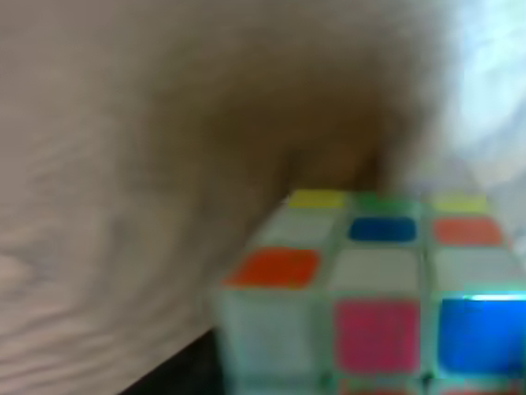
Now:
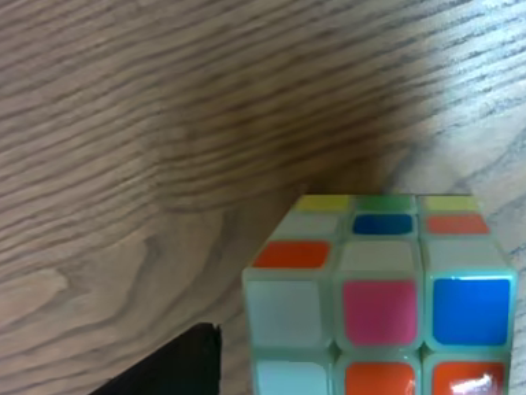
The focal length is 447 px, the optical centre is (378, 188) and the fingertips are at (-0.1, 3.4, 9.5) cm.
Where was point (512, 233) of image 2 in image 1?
[518, 211]
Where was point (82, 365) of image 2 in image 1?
[48, 358]
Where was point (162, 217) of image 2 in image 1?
[128, 196]
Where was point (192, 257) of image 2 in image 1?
[163, 237]
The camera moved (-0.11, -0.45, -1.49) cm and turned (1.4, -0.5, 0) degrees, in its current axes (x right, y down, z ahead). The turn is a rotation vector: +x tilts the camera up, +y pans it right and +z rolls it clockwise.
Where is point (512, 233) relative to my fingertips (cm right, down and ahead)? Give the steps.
Match in image 1: (518, 211)
Lens distortion: small
Corrected for the turn = (518, 211) rotated by (-1.4, 0.5, 0) degrees = (523, 222)
Parallax in x = 523 - 512 = 11 px
Pixels from centre = 523 - 378 = 145 px
Depth = (focal length · move right - pixels from centre · move ahead) / parallax = (447 · (-0.11) - 145 · (-1.49)) / 11 = (-49.17 - (-216.05)) / 11 = 166.88 / 11 = 15.2 cm
Right of the camera = (x - centre x) · depth / focal length = (512 - 378) · 15.2 / 447 = 4.6 cm
Down from the camera = (y - centre y) · depth / focal length = (233 - 188) · 15.2 / 447 = 1.5 cm
Offset = (right, down, depth) - fingertips = (4.6, 1.5, 15.2) - (-0.1, 3.4, 9.5) = (4.7, -1.9, 5.7) cm
Between the fingers? no
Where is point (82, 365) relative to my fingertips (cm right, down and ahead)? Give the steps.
Match in image 1: (48, 358)
Lens distortion: small
Corrected for the turn = (48, 358) rotated by (-1.4, 0.5, 0) degrees = (51, 369)
Parallax in x = 51 - 82 = -31 px
Pixels from centre = 51 - 378 = -327 px
Depth = (focal length · move right - pixels from centre · move ahead) / parallax = (447 · (-0.11) - (-327) · (-1.49)) / (-31) = (-49.17 - 487.23) / (-31) = -536.4 / (-31) = 17.3 cm
Right of the camera ≈ -11.6 cm
Down from the camera ≈ 7.0 cm
Offset = (right, down, depth) - fingertips = (-11.6, 7.0, 17.3) - (-0.1, 3.4, 9.5) = (-11.5, 3.6, 7.8) cm
Between the fingers? no
